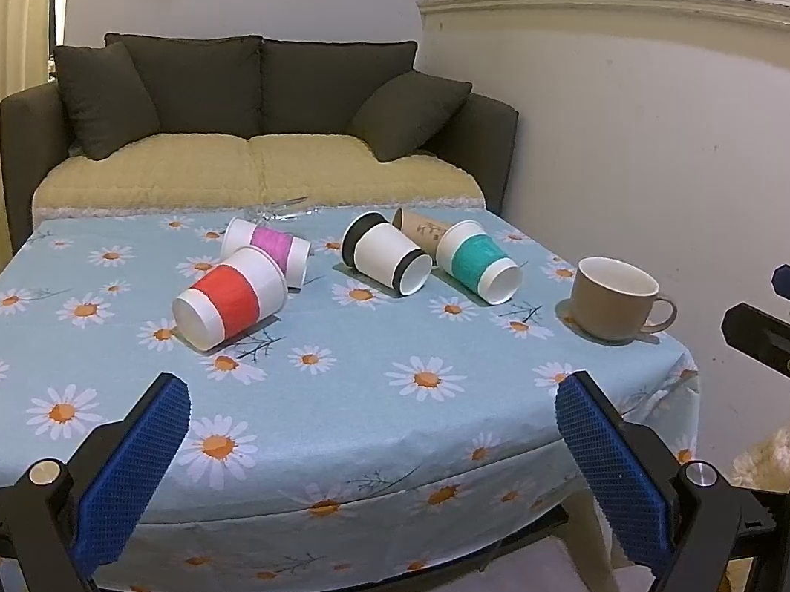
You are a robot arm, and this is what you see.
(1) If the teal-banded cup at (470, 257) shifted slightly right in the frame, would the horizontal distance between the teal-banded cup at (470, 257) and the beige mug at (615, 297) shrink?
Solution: yes
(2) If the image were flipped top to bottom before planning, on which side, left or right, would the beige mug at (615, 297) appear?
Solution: right
